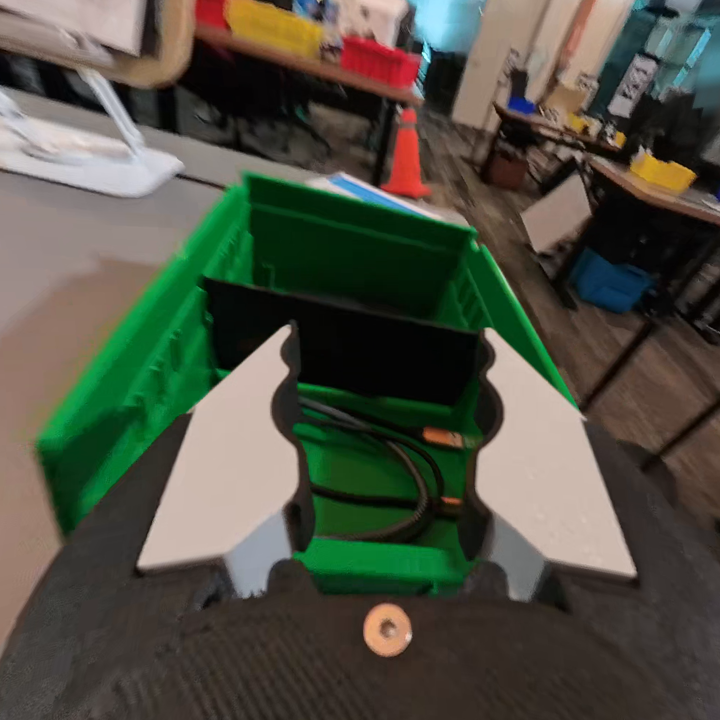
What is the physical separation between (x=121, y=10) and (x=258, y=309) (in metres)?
0.328

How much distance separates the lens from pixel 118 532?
0.226ft

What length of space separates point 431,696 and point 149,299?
0.186 m

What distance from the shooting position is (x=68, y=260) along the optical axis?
0.361 m

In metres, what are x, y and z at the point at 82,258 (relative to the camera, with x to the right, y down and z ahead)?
(-0.242, -0.090, 0.367)

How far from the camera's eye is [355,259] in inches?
14.71

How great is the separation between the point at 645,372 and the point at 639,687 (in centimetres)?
230.8

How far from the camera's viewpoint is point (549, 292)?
230.8cm

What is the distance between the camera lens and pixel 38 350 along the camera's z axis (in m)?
0.280

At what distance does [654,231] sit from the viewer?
1.973 m

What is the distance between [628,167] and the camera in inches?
87.46

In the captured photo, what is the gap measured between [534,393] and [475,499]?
3.6cm

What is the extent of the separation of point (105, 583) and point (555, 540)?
0.231ft

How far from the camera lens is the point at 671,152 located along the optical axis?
6.747 ft

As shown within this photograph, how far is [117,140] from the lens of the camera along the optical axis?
573 millimetres

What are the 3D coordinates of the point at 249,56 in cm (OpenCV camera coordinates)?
(-42.9, -121.8, 160.6)

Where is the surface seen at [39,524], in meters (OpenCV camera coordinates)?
(-0.153, 0.079, 0.201)
